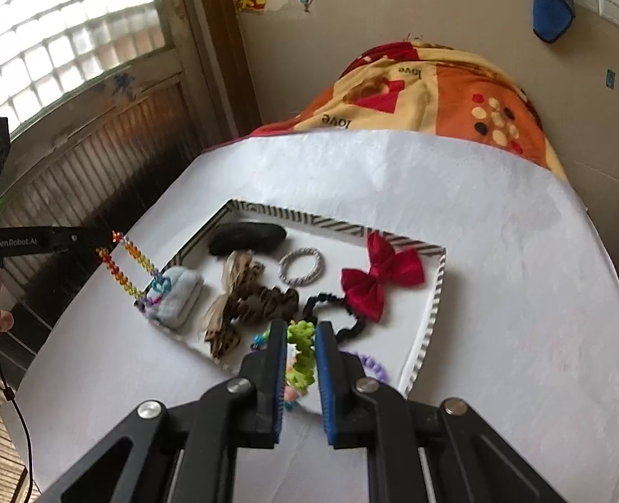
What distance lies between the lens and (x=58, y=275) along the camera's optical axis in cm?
43.0

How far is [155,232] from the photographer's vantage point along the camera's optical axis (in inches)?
18.53

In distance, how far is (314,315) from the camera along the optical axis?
1.044ft

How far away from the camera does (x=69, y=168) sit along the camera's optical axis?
0.409 metres

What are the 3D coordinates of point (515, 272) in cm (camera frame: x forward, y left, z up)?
(31.6, -27.6, -2.8)

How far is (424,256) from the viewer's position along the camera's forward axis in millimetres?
338

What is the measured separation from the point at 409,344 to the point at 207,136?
748 millimetres

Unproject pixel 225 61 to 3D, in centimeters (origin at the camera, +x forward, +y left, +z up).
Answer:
(66.6, 23.0, 53.9)

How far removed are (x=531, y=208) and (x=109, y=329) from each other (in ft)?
2.141

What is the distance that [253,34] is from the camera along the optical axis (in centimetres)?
64.9

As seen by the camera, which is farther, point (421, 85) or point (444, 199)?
point (421, 85)

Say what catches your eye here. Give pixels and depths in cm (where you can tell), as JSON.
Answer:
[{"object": "leopard scrunchie", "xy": [258, 303], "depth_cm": 32.4}, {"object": "black scrunchie", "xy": [333, 305], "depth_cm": 32.6}, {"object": "red bow", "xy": [380, 274], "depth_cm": 32.4}, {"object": "striped tray", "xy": [432, 310], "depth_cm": 27.9}, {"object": "black pouch", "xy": [247, 236], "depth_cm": 38.0}, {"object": "flower bead bracelet", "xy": [303, 350]}]

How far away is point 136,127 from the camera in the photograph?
1.742 ft

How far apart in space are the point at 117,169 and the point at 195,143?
0.252 metres

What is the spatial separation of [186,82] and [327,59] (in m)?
0.374

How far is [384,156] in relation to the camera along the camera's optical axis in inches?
16.84

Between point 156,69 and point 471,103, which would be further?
point 156,69
